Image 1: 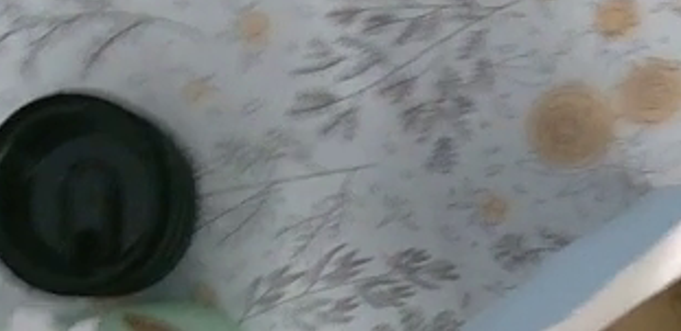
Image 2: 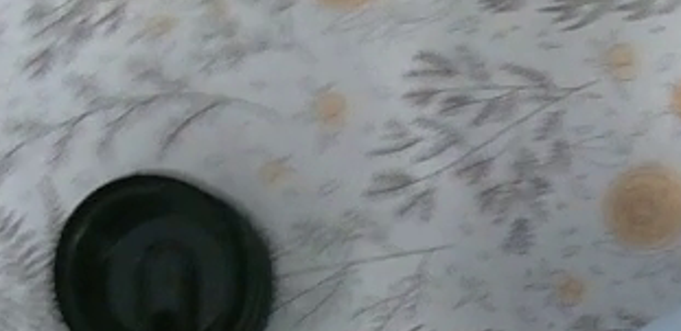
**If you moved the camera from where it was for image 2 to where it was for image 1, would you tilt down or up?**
Down.

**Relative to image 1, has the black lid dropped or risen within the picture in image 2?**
Dropped.

